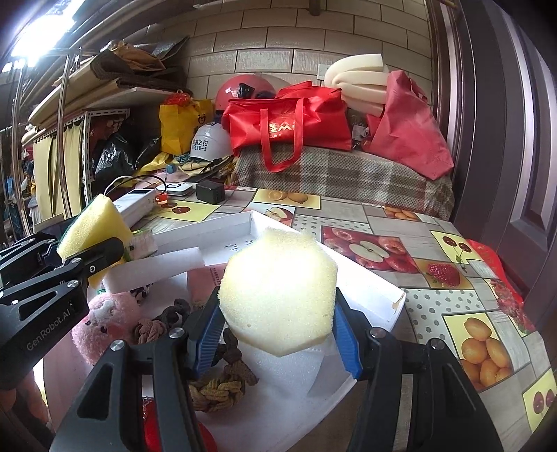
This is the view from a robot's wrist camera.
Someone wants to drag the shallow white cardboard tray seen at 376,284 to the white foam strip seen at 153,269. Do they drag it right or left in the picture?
Left

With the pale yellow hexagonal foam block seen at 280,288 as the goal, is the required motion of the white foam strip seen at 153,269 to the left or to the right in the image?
Right

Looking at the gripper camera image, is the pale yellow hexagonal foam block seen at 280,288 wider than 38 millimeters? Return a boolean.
True

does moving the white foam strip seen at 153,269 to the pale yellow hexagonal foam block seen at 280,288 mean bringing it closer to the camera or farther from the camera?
Closer

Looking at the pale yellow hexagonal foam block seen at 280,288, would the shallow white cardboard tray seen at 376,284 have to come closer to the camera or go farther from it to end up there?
Closer

